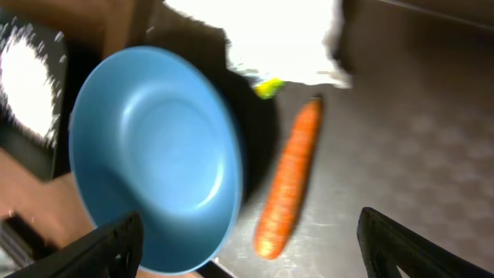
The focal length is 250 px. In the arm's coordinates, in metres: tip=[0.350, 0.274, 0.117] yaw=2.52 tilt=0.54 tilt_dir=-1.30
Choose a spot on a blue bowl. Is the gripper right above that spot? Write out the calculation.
Blue bowl: pixel (155, 150)
Going straight down, the gripper lands at: (304, 171)
Offset right in the image ~ -0.161 m
Offset up in the image ~ 0.004 m
Image right, in the arm's axes = (cos(yaw), sin(yaw)) = (cos(2.52), sin(2.52)) = (-0.813, 0.582)
Image up, in the arm's axes = (-sin(yaw), cos(yaw)) = (-0.582, -0.813)
Move = offset right * image right + offset up * image up = -0.161 * (-0.813, 0.582) + 0.004 * (-0.582, -0.813) = (0.129, -0.097) m
Target = tip + move = (0.350, 0.274) + (0.129, -0.097) = (0.479, 0.177) m
Distance to move = sqrt(0.129**2 + (-0.097)**2) = 0.161 m
Lined up (within 0.02 m)? 0.161 >= 0.02, so no
